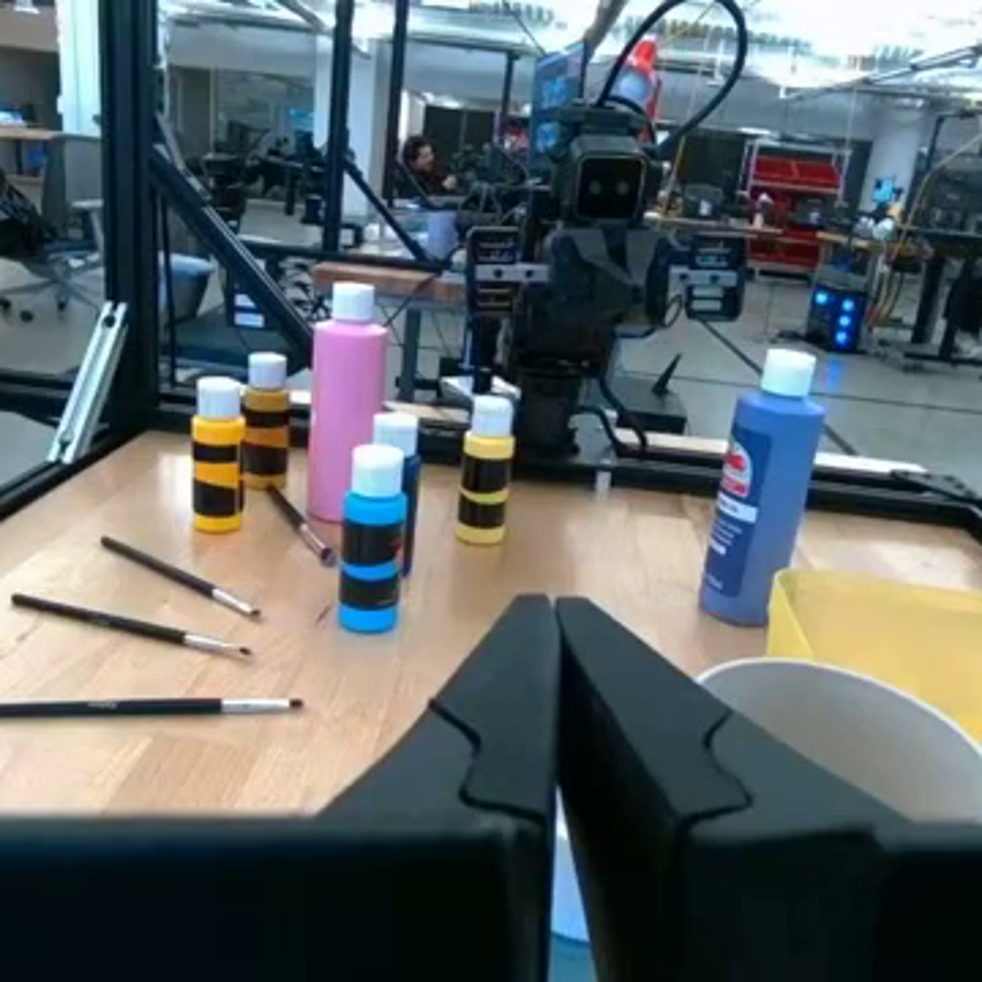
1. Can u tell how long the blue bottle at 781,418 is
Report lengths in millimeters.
It's 163 mm long.
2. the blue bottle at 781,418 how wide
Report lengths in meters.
Probably around 0.048 m.
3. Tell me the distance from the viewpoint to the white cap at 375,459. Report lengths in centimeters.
Somewhere near 46.2 cm.
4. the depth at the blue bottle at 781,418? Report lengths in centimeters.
About 49.9 cm.
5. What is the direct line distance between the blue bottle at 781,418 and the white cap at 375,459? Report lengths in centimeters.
It's about 22.9 cm.
